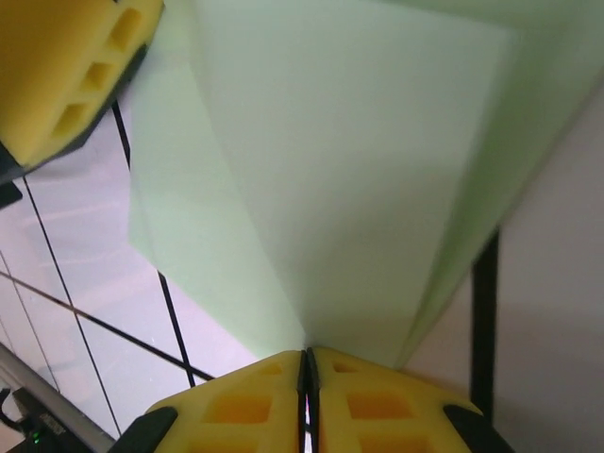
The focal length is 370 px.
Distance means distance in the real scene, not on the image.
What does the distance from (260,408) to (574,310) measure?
5.5cm

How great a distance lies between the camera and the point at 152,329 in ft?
0.476

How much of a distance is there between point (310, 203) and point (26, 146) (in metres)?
0.060

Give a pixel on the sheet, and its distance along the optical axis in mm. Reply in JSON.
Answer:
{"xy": [349, 170], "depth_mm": 69}

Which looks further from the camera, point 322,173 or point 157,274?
point 157,274

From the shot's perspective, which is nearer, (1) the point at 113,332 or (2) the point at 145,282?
(2) the point at 145,282

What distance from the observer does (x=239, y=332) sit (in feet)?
0.358

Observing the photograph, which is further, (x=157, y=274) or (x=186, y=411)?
(x=157, y=274)

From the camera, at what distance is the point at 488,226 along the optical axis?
2.28 inches

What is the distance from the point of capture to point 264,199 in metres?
0.085

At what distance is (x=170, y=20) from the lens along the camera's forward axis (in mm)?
83

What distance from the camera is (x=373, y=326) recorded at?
0.257ft

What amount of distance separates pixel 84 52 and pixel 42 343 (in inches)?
10.80

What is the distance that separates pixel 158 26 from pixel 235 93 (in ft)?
0.091

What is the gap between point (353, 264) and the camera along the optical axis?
0.076m

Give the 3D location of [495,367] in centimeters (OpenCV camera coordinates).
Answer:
(3.4, 2.4, 6.5)

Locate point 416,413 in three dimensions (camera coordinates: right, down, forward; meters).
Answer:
(0.019, 0.030, 0.060)

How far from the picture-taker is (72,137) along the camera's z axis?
0.088 m
